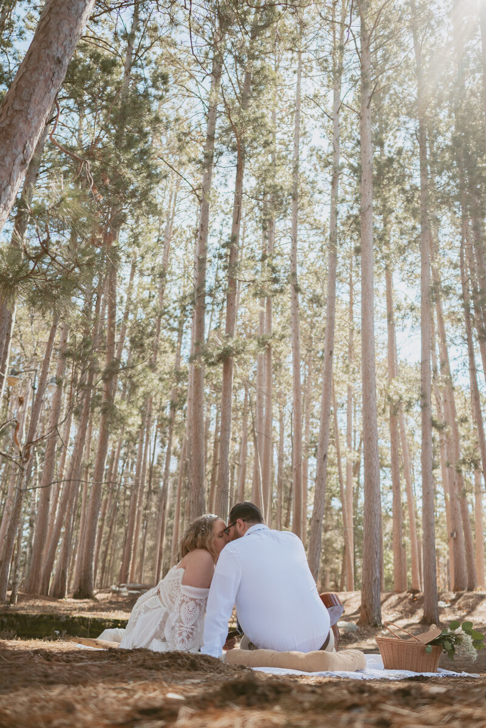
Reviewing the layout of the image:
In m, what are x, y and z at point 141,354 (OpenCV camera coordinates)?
(-2.75, -0.25, 15.35)

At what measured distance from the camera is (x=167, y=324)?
55.5 ft

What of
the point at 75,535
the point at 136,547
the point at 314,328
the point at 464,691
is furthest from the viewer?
the point at 75,535

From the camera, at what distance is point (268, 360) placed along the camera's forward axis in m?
16.8

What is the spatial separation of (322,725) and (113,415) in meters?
13.1

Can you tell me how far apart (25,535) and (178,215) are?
78.3 feet

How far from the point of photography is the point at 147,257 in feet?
49.0

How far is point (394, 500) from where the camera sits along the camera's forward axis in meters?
15.7

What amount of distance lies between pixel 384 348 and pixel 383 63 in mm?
14993

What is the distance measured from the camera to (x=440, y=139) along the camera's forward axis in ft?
50.4

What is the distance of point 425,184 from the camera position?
43.3ft

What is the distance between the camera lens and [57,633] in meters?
6.07

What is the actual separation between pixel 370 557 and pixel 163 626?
763 cm

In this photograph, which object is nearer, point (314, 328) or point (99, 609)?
point (99, 609)

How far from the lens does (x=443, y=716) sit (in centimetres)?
96

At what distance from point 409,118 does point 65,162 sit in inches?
334

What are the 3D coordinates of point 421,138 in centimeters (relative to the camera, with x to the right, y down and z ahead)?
(422, -535, 1343)

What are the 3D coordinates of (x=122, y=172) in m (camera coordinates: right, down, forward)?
(-2.32, -3.68, 10.91)

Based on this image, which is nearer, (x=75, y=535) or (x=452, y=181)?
(x=452, y=181)

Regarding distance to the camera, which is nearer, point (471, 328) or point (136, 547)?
point (471, 328)

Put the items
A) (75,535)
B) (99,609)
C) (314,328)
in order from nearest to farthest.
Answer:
(99,609), (314,328), (75,535)

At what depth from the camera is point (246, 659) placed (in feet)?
9.86

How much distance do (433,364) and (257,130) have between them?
8542 millimetres
